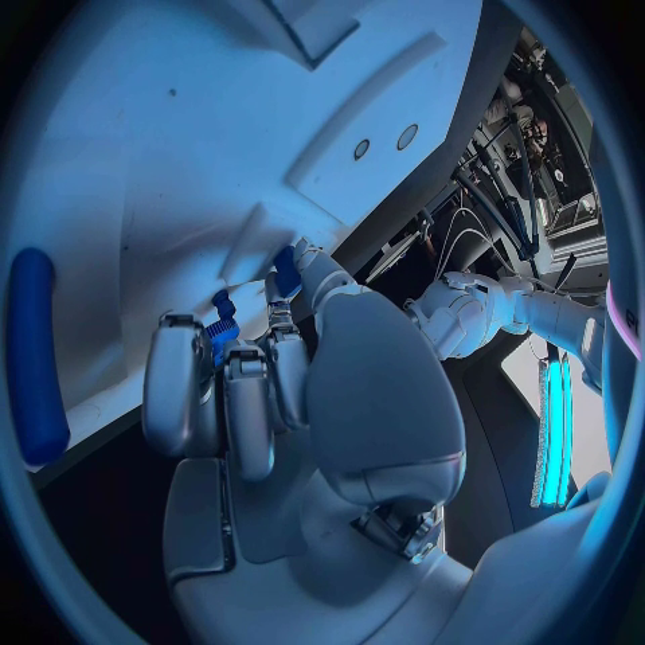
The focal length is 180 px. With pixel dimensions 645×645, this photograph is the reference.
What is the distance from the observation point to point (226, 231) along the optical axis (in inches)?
3.38

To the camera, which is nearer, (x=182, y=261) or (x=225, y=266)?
(x=182, y=261)

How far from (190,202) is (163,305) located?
0.192 feet

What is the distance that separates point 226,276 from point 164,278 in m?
0.043

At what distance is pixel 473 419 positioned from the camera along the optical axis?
1.410m

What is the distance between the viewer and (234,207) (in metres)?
0.077

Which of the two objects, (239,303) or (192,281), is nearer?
(192,281)

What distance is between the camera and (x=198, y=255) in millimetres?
83

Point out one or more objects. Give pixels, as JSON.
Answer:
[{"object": "long blue peg", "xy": [38, 352]}]

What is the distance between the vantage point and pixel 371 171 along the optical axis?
0.122 m

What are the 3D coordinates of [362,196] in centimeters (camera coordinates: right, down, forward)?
(4.1, -9.3, 15.0)

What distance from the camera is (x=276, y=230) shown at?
0.110m

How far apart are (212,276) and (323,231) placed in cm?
10.2

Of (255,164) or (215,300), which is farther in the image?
(215,300)

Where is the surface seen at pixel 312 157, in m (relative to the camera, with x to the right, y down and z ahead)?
(-0.003, -0.068, 0.079)

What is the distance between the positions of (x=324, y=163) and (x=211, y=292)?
10.1 cm

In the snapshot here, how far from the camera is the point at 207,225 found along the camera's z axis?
7.3cm

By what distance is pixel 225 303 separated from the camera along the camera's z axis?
0.405 ft
